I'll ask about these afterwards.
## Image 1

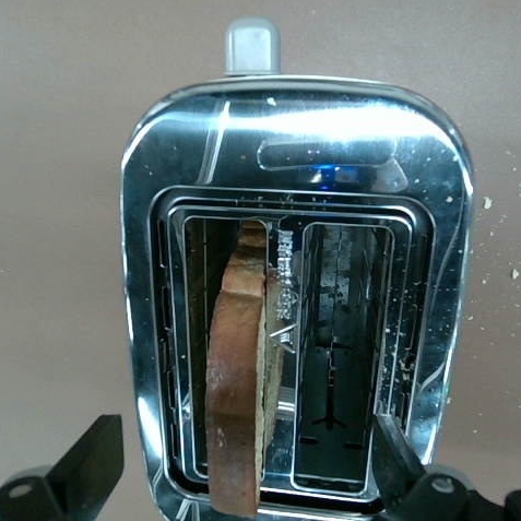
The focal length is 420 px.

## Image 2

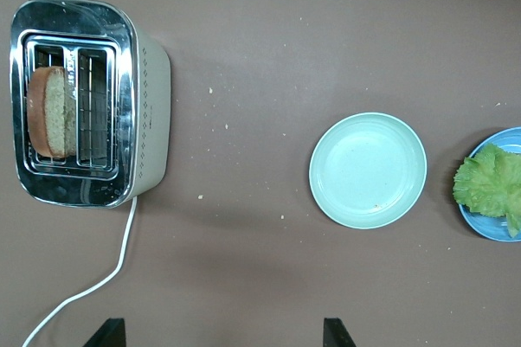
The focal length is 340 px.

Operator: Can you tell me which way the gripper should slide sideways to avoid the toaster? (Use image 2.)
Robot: right
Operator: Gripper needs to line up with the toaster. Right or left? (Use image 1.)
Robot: right
